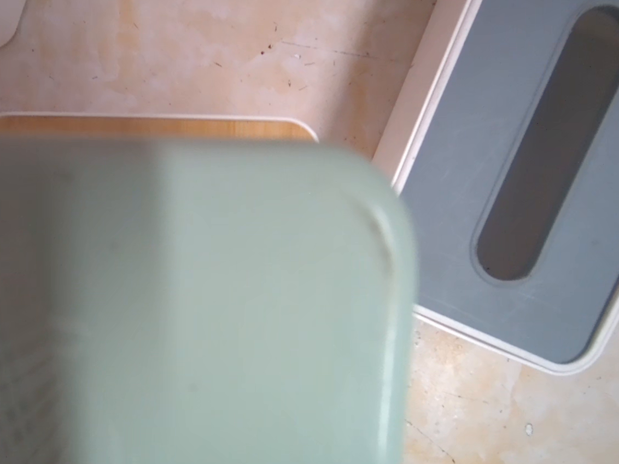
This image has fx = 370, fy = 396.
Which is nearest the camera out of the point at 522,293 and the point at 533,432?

The point at 522,293

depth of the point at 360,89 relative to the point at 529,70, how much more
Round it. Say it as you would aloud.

Five centimetres

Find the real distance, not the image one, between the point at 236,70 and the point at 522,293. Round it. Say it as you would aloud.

Nineteen centimetres

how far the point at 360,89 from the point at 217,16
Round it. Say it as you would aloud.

Nine centimetres

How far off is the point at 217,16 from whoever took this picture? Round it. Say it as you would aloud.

Twenty-two centimetres

